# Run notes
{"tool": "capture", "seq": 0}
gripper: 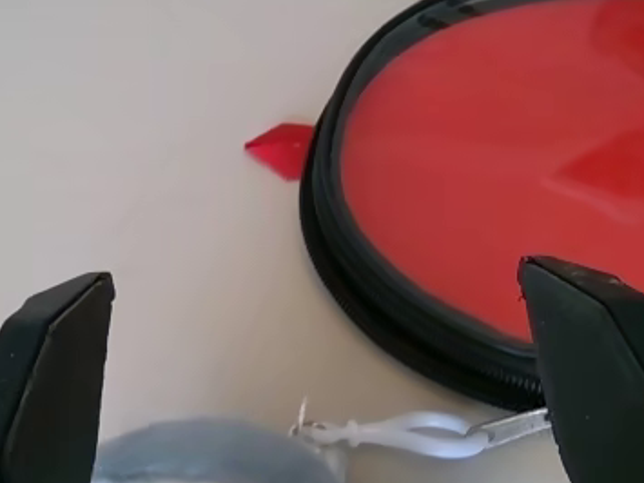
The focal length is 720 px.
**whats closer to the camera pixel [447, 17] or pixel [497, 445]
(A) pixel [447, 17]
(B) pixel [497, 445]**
B

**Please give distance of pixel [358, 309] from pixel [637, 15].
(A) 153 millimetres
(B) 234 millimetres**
A

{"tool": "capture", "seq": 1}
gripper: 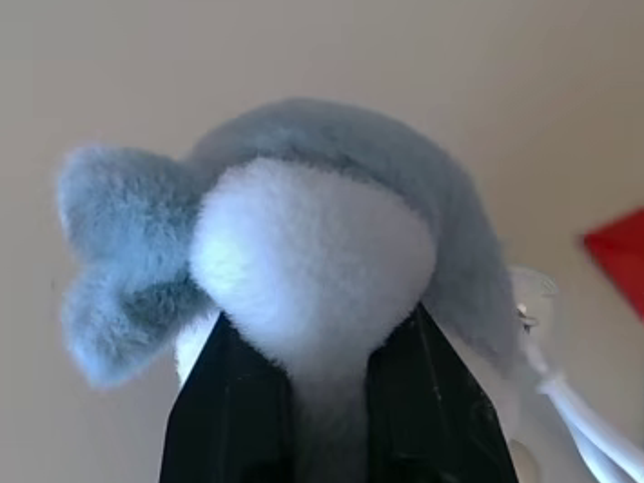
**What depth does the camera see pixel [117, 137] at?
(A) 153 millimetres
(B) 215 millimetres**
B

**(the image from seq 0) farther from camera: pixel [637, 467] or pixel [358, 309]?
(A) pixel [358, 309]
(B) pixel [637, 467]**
A

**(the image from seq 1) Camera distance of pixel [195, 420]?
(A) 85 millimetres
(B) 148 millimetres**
A

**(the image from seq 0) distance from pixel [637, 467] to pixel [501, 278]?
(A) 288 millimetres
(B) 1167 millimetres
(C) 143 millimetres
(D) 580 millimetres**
C

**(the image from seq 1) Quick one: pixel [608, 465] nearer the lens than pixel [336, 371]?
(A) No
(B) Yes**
A

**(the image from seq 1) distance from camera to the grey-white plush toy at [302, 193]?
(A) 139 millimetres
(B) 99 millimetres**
B

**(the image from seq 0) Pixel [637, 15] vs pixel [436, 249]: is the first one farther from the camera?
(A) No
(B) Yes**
B

